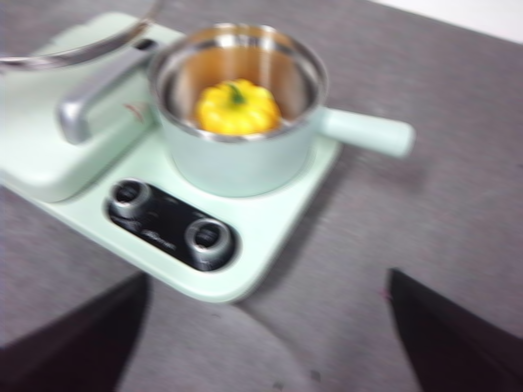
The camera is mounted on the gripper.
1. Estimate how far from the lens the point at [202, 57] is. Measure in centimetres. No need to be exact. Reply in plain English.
Depth: 37 centimeters.
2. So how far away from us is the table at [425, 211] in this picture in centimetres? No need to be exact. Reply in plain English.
It's about 42 centimeters away.
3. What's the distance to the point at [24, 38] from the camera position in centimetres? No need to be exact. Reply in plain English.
Its depth is about 59 centimeters.
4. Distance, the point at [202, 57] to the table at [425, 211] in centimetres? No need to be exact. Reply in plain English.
Looks like 30 centimeters.
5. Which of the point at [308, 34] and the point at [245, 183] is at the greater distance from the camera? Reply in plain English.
the point at [308, 34]
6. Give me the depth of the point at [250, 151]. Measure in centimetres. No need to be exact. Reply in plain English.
30 centimeters, roughly.
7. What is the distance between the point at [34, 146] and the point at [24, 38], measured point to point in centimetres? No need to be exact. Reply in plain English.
About 37 centimeters.
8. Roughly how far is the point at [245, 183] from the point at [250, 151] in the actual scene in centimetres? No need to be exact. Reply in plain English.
About 5 centimeters.
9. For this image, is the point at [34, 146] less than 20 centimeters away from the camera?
no
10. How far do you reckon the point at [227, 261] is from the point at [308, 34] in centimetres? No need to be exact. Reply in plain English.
Roughly 46 centimeters.
